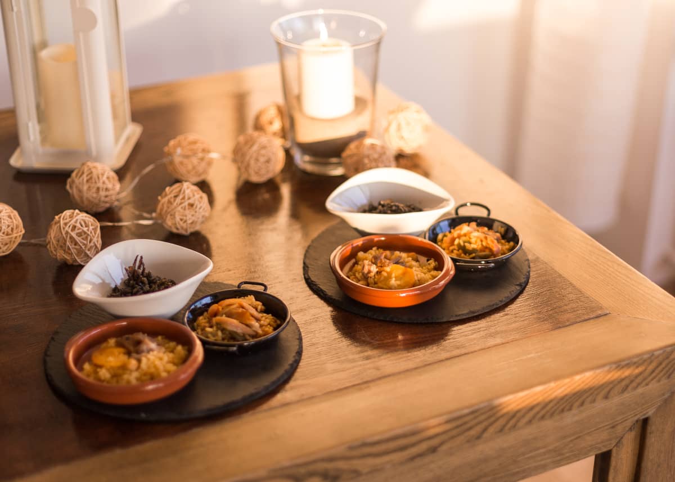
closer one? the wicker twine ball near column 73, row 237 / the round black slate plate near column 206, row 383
round black slate plate
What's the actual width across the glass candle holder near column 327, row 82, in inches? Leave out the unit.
4.7
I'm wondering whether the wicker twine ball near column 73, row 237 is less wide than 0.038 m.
nope
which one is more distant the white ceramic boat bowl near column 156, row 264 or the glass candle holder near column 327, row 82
glass candle holder
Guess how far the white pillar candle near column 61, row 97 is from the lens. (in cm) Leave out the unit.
138.1
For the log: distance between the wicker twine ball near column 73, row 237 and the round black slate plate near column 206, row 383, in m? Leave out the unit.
0.265
